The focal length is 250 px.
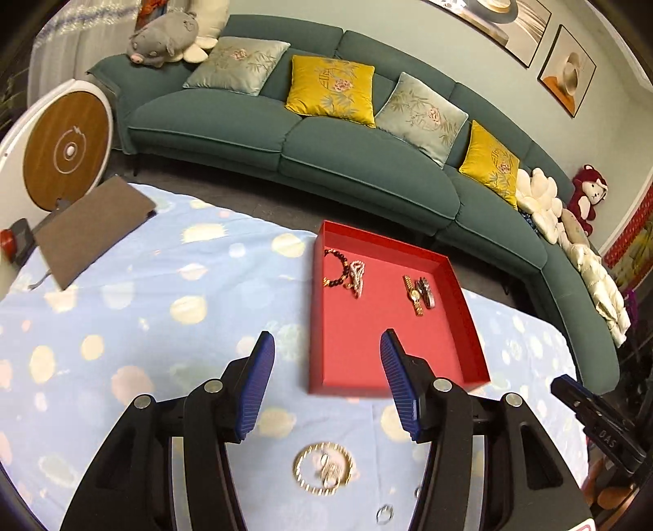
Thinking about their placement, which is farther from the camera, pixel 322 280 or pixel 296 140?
pixel 296 140

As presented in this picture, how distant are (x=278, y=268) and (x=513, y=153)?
1.72 meters

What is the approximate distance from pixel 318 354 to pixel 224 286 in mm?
146

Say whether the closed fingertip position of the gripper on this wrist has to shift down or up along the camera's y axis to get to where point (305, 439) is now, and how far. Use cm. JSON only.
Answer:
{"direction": "down", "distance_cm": 13.1}

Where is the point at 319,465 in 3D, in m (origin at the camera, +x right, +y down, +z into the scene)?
(-0.009, 0.190, 0.200)

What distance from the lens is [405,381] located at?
84 mm

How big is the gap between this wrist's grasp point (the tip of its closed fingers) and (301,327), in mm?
175

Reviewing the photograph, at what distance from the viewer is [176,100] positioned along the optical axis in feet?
2.31

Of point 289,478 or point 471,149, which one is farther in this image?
point 471,149

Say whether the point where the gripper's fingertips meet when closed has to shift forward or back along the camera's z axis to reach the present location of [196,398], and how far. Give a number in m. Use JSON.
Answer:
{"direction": "back", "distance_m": 0.063}

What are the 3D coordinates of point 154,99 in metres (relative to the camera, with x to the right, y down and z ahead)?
(-0.758, -0.765, 0.701)

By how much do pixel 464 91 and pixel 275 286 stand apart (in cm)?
158.6

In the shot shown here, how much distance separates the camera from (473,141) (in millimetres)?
1088

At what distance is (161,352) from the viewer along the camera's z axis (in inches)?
8.55

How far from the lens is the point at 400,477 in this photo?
0.21m

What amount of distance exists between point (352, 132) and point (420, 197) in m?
0.37

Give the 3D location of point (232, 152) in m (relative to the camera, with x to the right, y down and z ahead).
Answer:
(-0.333, -0.427, 0.769)

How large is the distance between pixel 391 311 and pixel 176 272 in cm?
30.5

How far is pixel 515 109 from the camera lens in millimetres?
1066

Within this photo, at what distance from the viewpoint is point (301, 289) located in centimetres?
33.5

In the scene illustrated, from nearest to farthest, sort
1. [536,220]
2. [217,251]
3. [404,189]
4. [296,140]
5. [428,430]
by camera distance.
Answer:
[428,430] → [217,251] → [296,140] → [404,189] → [536,220]

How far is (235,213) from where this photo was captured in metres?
0.39

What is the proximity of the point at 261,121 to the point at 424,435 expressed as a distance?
0.96 metres

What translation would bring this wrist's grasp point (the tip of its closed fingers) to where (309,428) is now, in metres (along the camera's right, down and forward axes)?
(-0.019, 0.123, 0.094)

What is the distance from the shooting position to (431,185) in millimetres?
864

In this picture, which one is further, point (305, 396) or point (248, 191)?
point (248, 191)

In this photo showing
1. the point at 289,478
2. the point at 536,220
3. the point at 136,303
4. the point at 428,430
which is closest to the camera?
the point at 428,430
